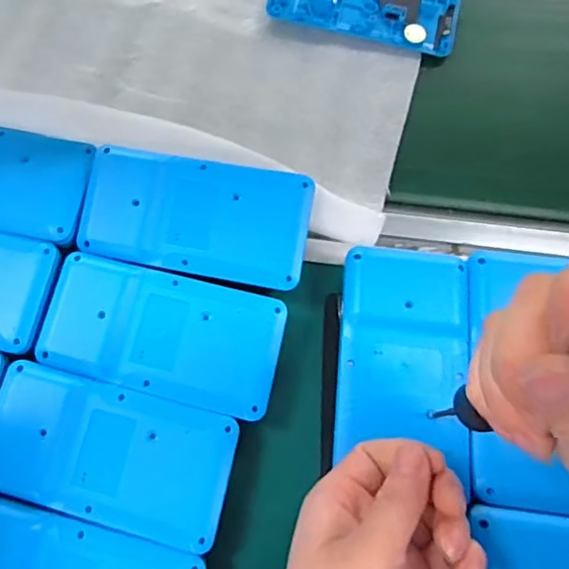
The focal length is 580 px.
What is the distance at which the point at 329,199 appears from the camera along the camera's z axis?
353mm

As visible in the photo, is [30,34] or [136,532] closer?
[136,532]

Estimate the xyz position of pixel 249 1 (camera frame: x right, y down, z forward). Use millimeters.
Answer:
(-27, -218, 430)

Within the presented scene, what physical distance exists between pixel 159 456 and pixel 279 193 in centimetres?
16.3

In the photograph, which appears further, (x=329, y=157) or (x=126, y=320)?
(x=329, y=157)

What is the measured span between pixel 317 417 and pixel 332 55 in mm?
252

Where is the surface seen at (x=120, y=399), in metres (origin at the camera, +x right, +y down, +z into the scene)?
(-0.092, 0.064, 0.322)

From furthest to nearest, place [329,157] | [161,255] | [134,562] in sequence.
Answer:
[329,157]
[161,255]
[134,562]

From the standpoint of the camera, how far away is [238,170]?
0.344m

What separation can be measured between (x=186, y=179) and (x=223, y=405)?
134mm

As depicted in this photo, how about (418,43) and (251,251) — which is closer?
(251,251)

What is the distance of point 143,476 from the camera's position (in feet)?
1.026

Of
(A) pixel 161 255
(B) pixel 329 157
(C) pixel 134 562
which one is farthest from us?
(B) pixel 329 157

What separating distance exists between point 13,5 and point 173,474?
14.29 inches

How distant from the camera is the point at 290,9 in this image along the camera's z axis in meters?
0.421

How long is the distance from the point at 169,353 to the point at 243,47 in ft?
0.770

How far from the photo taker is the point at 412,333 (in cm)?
33.9

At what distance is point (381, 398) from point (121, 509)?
15.2 cm

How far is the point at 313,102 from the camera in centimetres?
40.2

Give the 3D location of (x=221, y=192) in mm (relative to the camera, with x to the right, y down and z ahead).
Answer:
(-38, -55, 342)

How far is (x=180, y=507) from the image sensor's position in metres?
0.311

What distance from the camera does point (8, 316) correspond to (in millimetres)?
329

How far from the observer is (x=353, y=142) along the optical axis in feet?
1.303
